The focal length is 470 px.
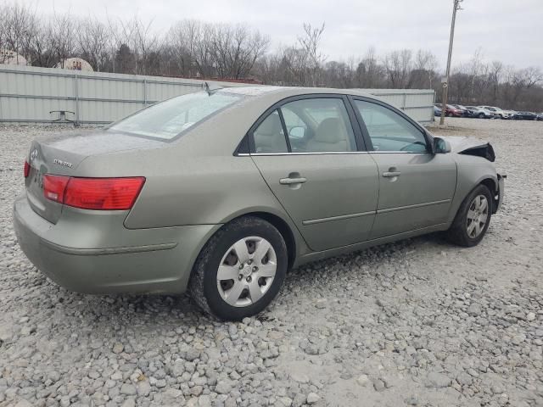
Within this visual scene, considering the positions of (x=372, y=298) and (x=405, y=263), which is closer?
(x=372, y=298)

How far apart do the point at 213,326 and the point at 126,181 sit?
3.65 feet

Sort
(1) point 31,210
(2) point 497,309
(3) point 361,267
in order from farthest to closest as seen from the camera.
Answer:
1. (3) point 361,267
2. (2) point 497,309
3. (1) point 31,210

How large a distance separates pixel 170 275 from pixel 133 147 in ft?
2.50

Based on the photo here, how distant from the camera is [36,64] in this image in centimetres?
2759

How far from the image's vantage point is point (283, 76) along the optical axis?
98.9 ft

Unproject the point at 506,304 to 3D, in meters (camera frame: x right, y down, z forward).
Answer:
(1.77, 0.76, 3.54)

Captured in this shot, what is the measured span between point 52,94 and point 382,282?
15.7 metres

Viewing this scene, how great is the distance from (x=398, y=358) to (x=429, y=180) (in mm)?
1869

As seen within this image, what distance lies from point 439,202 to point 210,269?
243cm

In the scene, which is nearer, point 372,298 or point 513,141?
point 372,298

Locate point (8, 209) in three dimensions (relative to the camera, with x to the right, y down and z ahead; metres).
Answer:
(-3.06, 0.07, 5.49)

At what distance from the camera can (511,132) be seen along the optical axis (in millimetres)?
26094

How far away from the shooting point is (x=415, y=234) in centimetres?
425

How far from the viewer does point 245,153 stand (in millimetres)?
2984

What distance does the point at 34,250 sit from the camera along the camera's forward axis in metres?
2.67

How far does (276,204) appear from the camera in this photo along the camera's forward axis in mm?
3045

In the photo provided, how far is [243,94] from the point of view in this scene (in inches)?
131

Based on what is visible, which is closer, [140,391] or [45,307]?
[140,391]

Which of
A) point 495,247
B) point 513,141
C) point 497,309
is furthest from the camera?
point 513,141

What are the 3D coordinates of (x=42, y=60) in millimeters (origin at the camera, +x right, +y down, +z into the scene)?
(-13559, -8478, 27891)

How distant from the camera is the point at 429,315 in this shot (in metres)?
3.32

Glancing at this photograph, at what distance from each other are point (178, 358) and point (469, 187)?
10.7 feet
